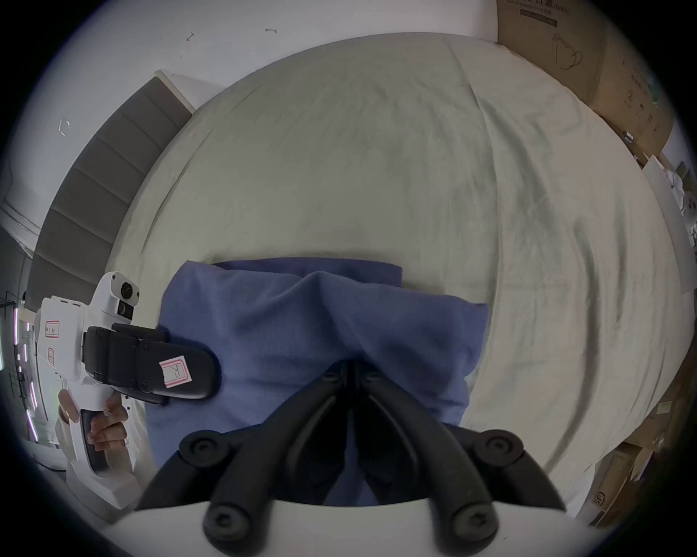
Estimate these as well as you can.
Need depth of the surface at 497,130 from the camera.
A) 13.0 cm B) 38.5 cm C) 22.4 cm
A
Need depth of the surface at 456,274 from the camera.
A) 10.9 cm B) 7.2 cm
A
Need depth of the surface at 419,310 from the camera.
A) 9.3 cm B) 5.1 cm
A
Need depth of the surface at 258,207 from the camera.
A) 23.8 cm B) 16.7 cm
B
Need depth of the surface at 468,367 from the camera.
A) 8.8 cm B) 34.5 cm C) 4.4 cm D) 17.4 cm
A
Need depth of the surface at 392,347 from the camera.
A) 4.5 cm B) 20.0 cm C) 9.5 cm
C
